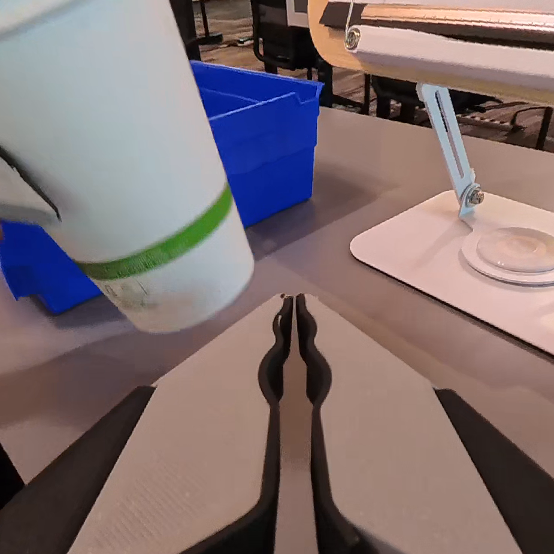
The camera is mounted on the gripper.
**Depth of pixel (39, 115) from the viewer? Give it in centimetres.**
14.3 centimetres

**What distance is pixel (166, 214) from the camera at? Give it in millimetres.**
171 millimetres

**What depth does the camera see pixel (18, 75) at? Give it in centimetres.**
13.7 centimetres

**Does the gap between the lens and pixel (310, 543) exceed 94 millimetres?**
Yes

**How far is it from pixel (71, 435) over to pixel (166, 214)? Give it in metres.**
0.161 metres

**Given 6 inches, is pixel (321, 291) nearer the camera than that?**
No

